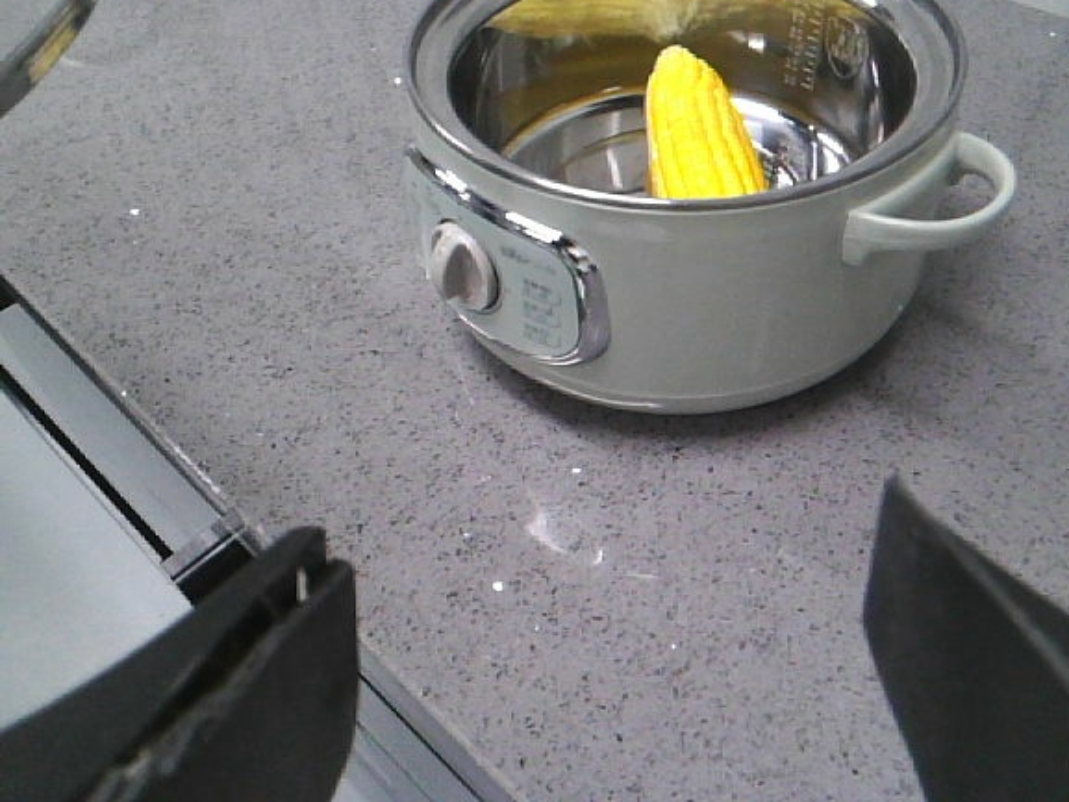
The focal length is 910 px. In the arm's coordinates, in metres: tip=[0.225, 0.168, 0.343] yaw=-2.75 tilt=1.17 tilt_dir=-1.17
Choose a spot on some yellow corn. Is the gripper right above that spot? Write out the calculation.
Yellow corn: pixel (703, 123)
Spot straight below the gripper: below the image
Error right in the image ≈ 0.047 m
Error up in the image ≈ 0.316 m
Image right, in the arm's axes = (cos(yaw), sin(yaw)) = (cos(-2.75), sin(-2.75)) = (-0.924, -0.382)
Image up, in the arm's axes = (-sin(yaw), cos(yaw)) = (0.382, -0.924)
Move = error right × image right + error up × image up = 0.047 × (-0.924, -0.382) + 0.316 × (0.382, -0.924) = (0.077, -0.310) m
Goal = tip + move = (0.225, 0.168) + (0.077, -0.310) = (0.302, -0.142) m
Length of the move = √(0.077² + (-0.310)²) = 0.319 m
Lined up (within 0.02 m)? 0.319 ≥ 0.02, so no
